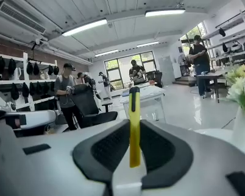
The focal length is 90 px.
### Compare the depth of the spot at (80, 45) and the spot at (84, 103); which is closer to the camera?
the spot at (84, 103)

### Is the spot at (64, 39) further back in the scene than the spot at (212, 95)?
yes

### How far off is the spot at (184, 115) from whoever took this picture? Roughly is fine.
about 1.7 metres

